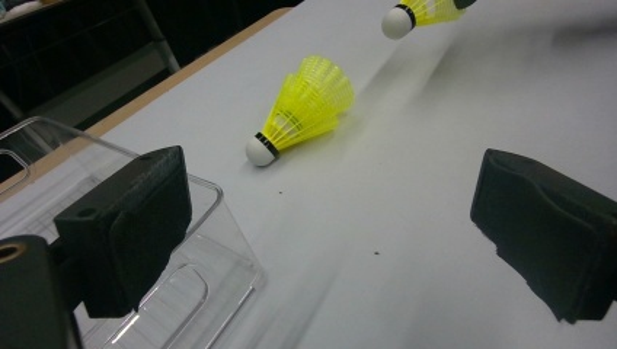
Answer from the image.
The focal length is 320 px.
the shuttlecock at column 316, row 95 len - 111 millimeters.
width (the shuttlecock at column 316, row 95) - 53 millimeters.
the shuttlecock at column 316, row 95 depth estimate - 282 millimeters.
